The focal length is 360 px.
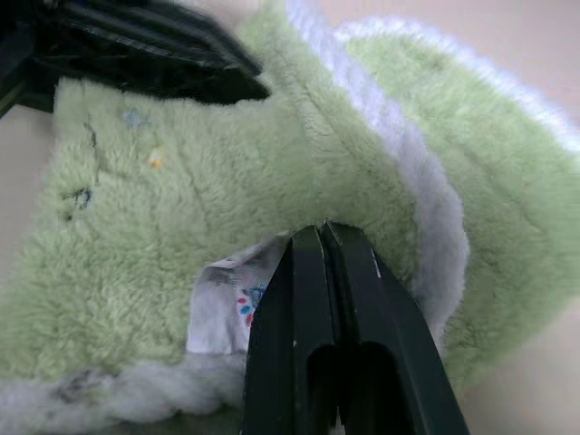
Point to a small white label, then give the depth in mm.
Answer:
(222,304), 81 mm

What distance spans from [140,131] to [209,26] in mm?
44

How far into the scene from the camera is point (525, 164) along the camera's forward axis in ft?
0.321

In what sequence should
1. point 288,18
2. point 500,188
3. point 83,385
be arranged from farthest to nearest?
point 288,18 → point 500,188 → point 83,385

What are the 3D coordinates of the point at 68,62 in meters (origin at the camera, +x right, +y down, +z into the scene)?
(-0.067, -0.047, 0.108)

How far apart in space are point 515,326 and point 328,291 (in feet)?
0.144

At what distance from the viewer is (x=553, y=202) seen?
0.088 metres

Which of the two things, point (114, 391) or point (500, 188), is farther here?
point (500, 188)

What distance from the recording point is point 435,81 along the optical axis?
0.115 m

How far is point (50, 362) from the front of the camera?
7.0 centimetres

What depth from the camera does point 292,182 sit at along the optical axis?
100 mm

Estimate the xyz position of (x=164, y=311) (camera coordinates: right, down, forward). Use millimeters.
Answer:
(-27, 21, 79)

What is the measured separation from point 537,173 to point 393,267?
50mm

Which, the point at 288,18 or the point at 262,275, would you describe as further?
the point at 288,18

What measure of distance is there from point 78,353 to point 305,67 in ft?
0.334

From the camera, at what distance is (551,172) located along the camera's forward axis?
0.304 ft

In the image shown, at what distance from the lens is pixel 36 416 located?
0.215 ft

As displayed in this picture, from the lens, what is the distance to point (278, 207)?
0.315 ft
